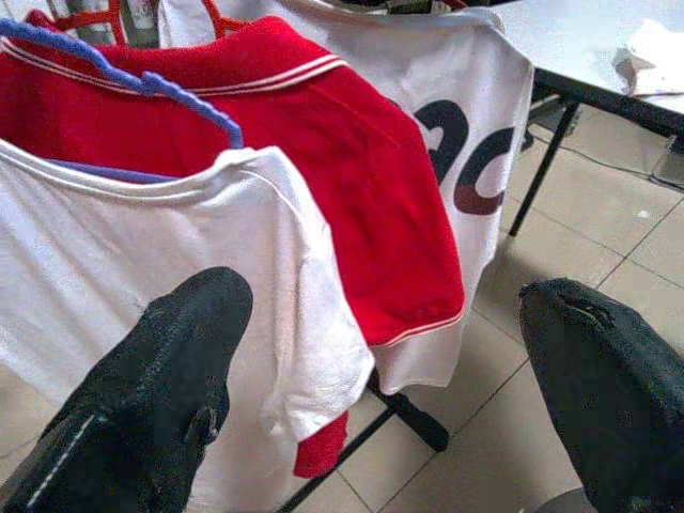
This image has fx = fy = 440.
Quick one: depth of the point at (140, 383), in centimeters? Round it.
6cm
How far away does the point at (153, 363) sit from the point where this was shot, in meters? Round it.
0.06m
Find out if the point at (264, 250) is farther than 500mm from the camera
no
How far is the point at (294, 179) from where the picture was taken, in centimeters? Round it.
24cm
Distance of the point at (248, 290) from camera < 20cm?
yes
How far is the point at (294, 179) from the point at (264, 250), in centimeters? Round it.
5cm
